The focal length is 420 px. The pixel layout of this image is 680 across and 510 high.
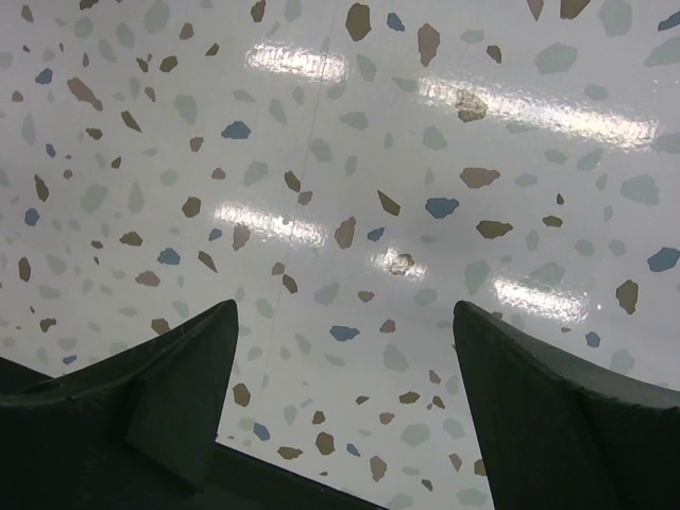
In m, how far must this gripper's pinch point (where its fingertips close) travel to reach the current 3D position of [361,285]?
0.117

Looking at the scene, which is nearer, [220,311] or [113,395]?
[113,395]

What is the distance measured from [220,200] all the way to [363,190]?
9.7 centimetres

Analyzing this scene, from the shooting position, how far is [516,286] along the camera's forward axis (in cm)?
24.3

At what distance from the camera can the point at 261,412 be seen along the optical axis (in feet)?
1.007

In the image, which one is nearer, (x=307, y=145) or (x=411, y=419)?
(x=307, y=145)

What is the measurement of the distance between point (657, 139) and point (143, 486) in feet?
0.846

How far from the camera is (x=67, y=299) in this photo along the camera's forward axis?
0.327 metres

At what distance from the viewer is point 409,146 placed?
9.41 inches

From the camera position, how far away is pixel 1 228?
325mm

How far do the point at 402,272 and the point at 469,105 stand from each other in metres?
0.102

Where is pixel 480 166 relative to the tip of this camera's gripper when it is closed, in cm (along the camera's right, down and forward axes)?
(7.5, -7.1, 8.3)

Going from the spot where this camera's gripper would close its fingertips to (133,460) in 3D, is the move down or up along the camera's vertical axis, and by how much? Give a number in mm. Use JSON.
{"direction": "down", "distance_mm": 19}

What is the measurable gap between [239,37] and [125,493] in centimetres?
24.7

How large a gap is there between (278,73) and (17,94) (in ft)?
0.652

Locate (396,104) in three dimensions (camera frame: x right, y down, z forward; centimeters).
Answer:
(2.7, -8.9, 23.5)

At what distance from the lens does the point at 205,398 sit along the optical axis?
4.48 inches

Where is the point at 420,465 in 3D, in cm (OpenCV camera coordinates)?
(4.9, 14.1, 28.6)

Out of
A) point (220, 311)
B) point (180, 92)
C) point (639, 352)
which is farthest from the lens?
point (180, 92)

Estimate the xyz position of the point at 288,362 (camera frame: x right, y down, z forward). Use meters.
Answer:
(-0.042, 0.071, 0.292)

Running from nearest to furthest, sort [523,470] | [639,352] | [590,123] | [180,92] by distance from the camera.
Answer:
[523,470] < [590,123] < [639,352] < [180,92]

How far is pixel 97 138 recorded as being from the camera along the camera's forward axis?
0.286 meters

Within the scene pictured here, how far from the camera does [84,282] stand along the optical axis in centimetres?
31.8

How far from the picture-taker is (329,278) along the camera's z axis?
0.885 ft

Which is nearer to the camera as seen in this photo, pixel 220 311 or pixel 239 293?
pixel 220 311

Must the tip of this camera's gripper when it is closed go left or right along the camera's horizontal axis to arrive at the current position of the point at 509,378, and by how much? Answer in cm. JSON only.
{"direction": "right", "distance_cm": 3.9}

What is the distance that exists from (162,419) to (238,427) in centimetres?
25.0
